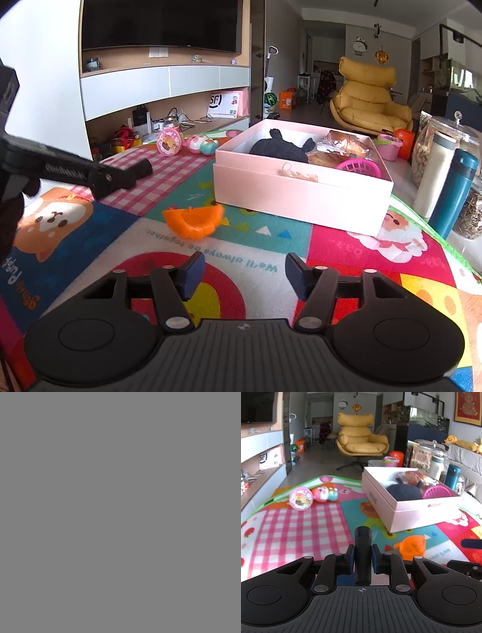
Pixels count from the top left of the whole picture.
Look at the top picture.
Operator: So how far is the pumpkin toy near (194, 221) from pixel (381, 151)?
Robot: Straight line: 87 cm.
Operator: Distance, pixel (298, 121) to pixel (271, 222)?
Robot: 308 cm or so.
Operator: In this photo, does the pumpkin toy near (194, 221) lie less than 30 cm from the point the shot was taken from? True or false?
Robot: True.
